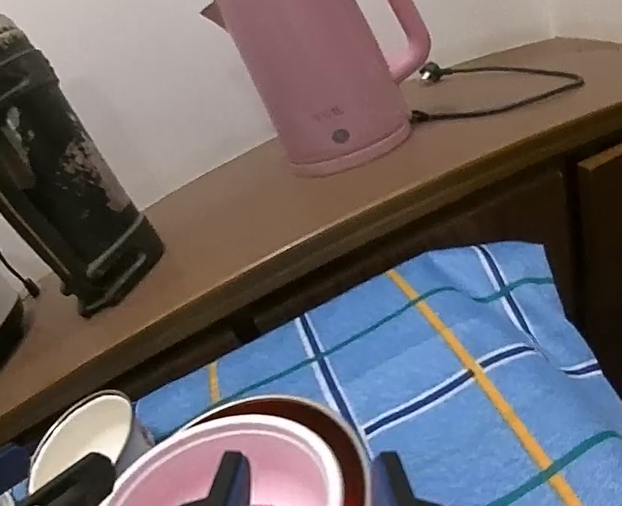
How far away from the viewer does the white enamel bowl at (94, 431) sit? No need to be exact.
It's about 12 inches away.

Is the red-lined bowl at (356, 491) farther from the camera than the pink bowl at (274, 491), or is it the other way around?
The pink bowl, by depth.

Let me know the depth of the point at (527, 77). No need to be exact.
The point at (527, 77) sits about 21 inches away.

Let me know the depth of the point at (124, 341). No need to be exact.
The camera is 14 inches from the point at (124, 341).

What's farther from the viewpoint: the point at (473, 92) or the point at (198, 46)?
the point at (198, 46)

